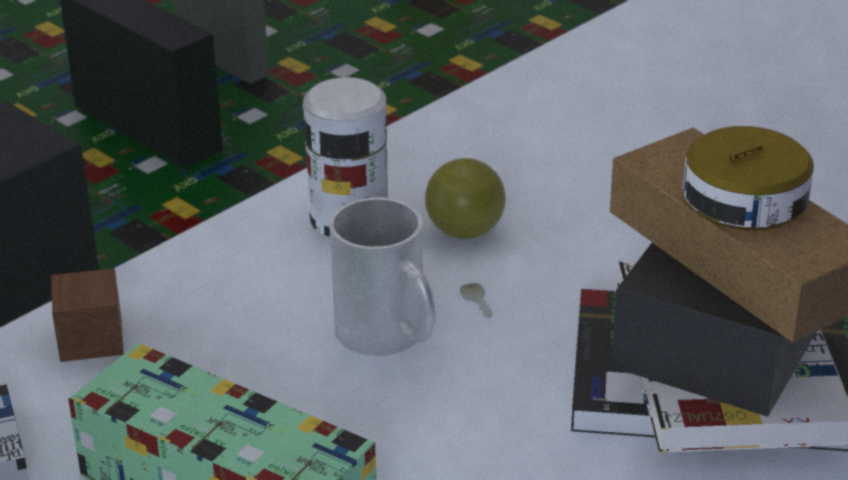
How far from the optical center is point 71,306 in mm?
1253

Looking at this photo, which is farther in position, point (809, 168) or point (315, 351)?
point (315, 351)

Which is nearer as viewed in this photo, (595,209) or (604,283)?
(604,283)

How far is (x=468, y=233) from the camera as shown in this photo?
1.378 meters

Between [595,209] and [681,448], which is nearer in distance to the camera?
[681,448]

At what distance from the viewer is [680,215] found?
1.162 m

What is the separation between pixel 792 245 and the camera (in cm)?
111.5

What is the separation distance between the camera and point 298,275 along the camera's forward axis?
1365mm

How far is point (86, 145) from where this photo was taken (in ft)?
11.005

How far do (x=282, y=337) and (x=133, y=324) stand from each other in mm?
118

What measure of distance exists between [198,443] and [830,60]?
2.751 ft

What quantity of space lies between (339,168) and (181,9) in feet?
7.677

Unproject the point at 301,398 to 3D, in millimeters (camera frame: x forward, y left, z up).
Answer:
(1237, 89, -115)

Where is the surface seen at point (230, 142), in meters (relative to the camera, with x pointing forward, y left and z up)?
(3.360, 0.383, 0.193)

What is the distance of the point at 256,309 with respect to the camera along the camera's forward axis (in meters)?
1.327

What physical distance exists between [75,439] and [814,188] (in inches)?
26.68

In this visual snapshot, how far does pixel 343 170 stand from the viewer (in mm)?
1360
